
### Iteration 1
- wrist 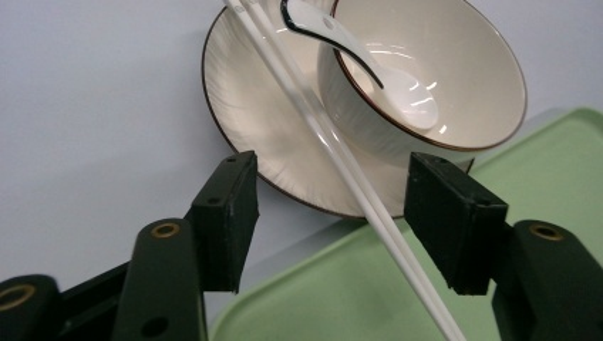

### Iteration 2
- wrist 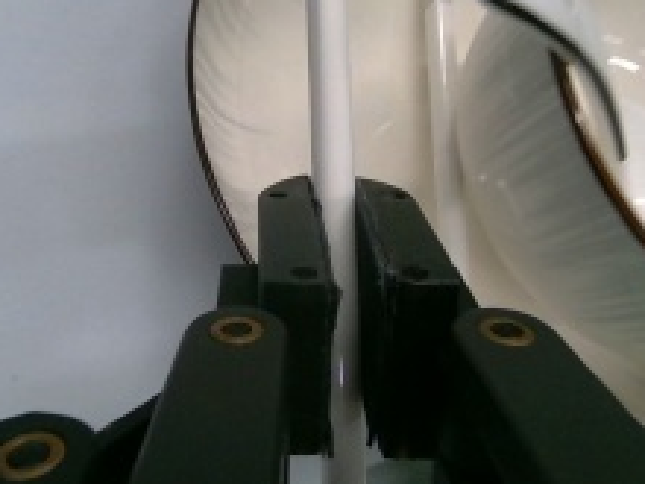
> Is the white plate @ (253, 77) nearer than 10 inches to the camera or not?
Yes.
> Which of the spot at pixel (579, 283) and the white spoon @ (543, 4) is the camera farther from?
spot at pixel (579, 283)
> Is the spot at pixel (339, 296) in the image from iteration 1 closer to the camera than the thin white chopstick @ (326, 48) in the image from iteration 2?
No.
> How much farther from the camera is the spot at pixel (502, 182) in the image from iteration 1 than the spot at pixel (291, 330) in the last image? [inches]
5.9
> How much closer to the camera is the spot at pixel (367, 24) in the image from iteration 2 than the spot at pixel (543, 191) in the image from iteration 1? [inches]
1.7
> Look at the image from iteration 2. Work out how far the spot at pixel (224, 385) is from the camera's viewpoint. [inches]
2.5
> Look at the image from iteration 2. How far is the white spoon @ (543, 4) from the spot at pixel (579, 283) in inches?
2.1
